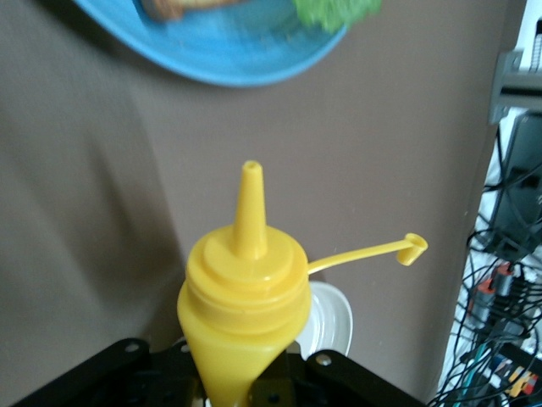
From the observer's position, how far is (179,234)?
0.678ft

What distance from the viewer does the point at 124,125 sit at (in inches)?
6.59

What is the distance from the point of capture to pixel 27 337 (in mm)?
173

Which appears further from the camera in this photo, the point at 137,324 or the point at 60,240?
the point at 137,324

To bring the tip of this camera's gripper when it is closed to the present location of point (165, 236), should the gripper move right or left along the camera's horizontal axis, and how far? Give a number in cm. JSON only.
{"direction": "left", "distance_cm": 5.5}

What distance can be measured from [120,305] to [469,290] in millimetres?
607

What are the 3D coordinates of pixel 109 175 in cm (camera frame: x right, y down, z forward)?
(-8.6, -1.5, 17.1)

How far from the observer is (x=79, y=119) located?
0.508ft

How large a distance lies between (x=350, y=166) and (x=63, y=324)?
0.233 m

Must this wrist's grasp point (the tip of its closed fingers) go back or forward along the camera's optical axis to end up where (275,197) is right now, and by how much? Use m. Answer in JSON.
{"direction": "forward", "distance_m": 0.081}

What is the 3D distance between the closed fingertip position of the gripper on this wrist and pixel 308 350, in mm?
185

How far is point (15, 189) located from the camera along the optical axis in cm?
14.9

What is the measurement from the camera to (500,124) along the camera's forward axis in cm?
43.1

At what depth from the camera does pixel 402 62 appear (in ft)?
0.917

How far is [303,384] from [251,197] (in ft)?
0.209

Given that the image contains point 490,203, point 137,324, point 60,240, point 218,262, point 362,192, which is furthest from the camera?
point 490,203

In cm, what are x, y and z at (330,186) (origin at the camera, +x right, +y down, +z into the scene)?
(4.9, -1.5, 27.7)

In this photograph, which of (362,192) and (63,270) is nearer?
(63,270)

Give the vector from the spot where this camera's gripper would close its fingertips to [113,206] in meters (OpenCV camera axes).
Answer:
(-0.076, -0.059, 0.014)

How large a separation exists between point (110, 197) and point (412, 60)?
0.876ft

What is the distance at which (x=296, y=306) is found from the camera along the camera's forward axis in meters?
0.105

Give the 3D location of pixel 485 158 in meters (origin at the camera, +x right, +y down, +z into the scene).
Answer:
(0.290, -0.064, 0.444)

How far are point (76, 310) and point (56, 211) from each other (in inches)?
2.40

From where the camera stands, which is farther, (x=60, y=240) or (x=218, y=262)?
(x=60, y=240)

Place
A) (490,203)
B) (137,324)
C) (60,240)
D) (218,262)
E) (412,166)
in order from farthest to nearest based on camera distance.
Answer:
(490,203)
(412,166)
(137,324)
(60,240)
(218,262)

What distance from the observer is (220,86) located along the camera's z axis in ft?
0.626

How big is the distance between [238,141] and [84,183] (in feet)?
0.300
